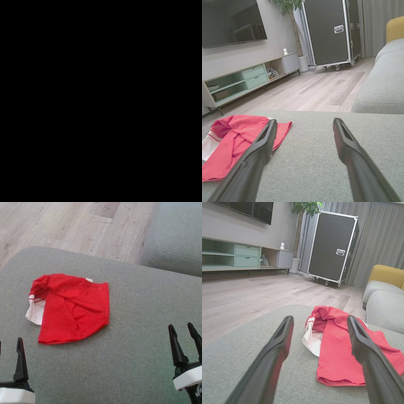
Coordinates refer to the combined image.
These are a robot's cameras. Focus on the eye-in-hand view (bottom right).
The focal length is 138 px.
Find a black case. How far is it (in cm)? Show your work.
Location: (333, 247)
Edges: (311, 245), (350, 252)
Span in the image = sqrt((350 - 311)**2 + (252 - 245)**2) = 40 px
True span ~ 74.0 cm
Distance = focal length * true span / span in the image = 138 * 74.0 / 40 = 255.3 cm
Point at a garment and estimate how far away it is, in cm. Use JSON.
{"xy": [336, 354], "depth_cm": 27.2}
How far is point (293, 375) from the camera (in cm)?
22.5
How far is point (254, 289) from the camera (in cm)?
166.3
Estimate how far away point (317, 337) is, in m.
0.321
